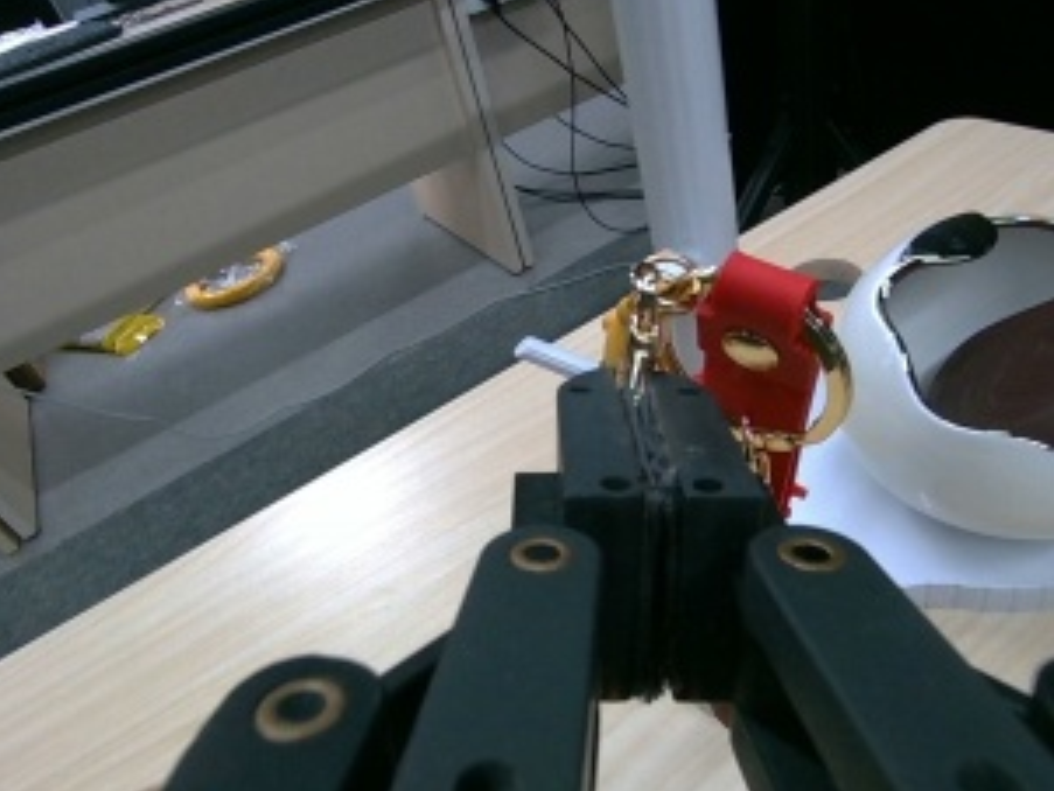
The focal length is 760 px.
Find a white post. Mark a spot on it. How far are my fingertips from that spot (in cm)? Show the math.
Where the fingertips would meet: at (631, 429), depth ≈ 11.4 cm
White post: at (674, 99), depth ≈ 16.3 cm
Forward = object depth − fingertip depth = 16.3 − 11.4 = 4.9 cm
Right of the fingertips ≈ 1.3 cm
Down from the fingertips ≈ -6.7 cm
Total distance = √(forward² + right² + down²) = √(4.9² + 1.3² + (-6.7)²) = 8.4 cm
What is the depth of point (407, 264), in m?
2.069
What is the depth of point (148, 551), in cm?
139.7
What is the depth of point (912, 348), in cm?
34.5
